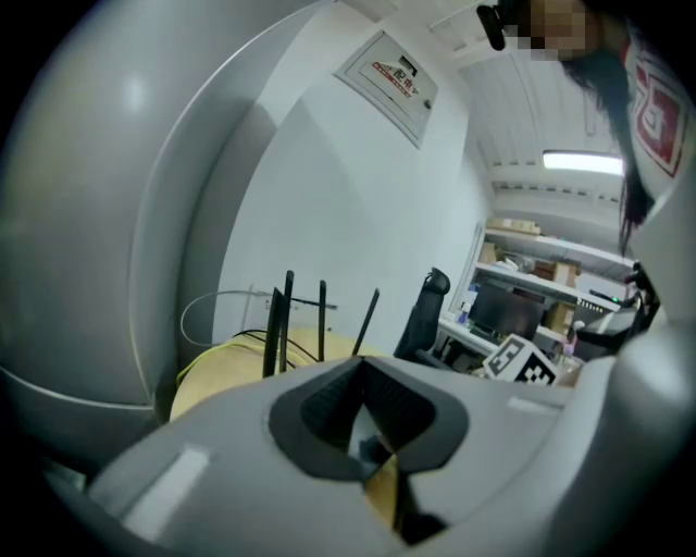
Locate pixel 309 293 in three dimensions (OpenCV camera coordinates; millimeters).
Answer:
(-142, 57, 537)

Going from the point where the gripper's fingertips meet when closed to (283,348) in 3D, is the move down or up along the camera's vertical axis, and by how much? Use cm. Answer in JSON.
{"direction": "down", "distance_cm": 5.1}

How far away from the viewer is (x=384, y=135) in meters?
0.506

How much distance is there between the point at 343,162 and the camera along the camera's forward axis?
46.8cm

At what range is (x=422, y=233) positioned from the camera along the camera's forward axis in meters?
0.747

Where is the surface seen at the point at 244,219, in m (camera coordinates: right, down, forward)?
(-0.289, -0.153, 0.382)

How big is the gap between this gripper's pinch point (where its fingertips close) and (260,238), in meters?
0.434

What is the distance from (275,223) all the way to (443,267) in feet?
4.632

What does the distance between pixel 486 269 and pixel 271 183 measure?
6.544ft

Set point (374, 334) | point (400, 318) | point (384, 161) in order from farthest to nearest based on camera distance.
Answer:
point (400, 318), point (374, 334), point (384, 161)

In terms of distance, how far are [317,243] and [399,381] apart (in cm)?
48.3

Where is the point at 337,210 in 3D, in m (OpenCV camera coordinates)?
(-0.046, -0.213, 0.508)

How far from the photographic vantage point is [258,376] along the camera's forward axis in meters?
0.255

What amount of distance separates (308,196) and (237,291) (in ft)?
1.133

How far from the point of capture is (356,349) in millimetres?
342

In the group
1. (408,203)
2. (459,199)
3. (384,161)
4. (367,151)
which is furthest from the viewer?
(459,199)

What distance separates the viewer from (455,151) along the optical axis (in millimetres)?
740

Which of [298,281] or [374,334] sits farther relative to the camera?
[374,334]

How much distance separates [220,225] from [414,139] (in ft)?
2.705

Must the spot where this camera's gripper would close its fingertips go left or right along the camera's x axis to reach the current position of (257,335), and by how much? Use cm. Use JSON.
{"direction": "left", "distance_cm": 24.7}

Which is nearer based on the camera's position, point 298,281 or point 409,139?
point 298,281

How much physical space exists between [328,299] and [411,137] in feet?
2.518

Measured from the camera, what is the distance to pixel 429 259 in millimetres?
831

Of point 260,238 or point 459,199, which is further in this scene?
point 459,199

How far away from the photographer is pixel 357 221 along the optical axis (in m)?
0.555

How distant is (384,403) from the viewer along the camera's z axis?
7.2 cm

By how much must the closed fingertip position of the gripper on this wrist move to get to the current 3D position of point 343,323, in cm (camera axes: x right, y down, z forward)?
(-4.3, 14.0, 53.8)
